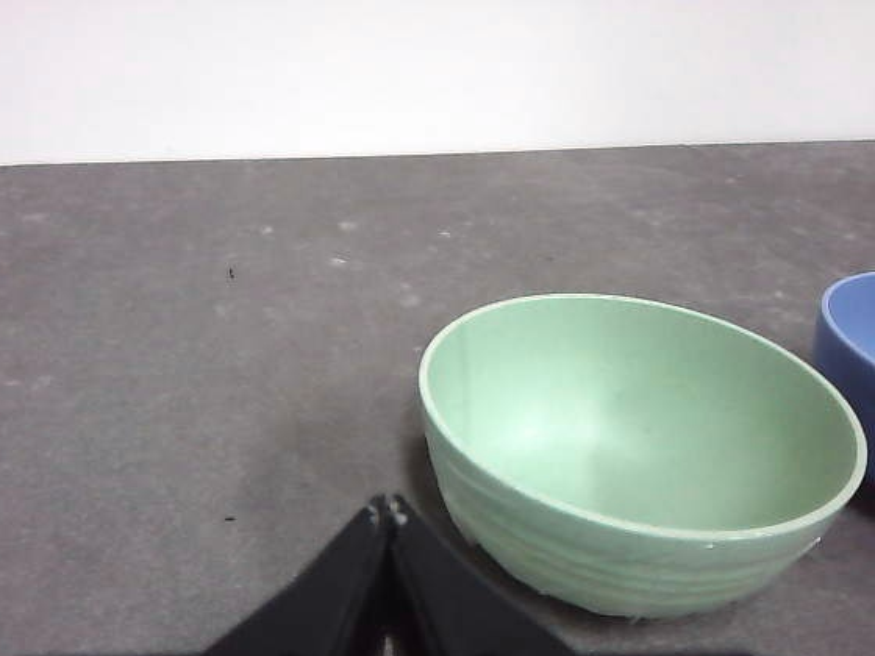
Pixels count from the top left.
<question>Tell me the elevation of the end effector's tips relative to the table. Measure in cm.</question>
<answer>12.0 cm</answer>
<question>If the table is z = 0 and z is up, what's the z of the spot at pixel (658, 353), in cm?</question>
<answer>5.6 cm</answer>
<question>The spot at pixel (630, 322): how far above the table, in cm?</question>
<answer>6.6 cm</answer>
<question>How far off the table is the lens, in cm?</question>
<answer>21.5 cm</answer>
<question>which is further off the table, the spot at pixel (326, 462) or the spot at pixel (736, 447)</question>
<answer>the spot at pixel (736, 447)</answer>
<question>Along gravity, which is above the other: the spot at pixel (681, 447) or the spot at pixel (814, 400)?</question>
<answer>the spot at pixel (814, 400)</answer>
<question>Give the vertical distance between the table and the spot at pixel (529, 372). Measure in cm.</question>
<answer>4.4 cm</answer>
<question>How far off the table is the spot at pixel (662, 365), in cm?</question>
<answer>5.1 cm</answer>
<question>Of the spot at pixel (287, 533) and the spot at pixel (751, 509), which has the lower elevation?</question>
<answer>the spot at pixel (287, 533)</answer>
